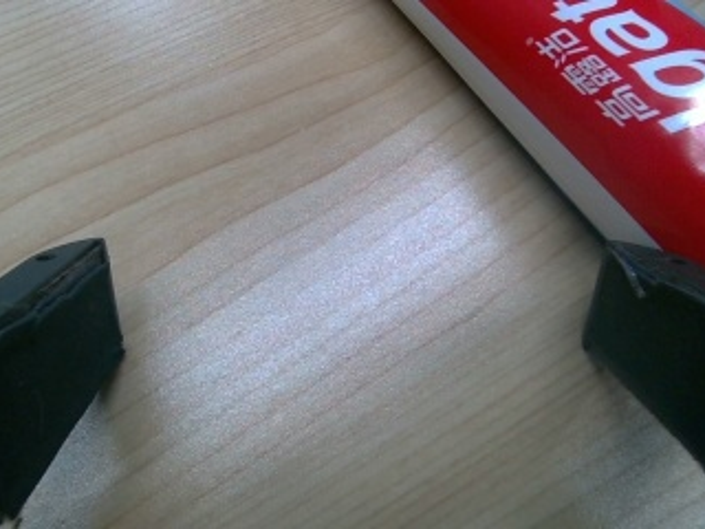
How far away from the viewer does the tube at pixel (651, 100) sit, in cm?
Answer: 8.7
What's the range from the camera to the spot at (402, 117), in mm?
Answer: 120
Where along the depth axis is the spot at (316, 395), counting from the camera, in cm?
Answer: 9.3
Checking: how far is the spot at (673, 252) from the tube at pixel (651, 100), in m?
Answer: 0.027
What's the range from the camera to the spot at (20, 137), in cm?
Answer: 10.9
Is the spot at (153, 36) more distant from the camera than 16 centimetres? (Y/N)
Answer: N
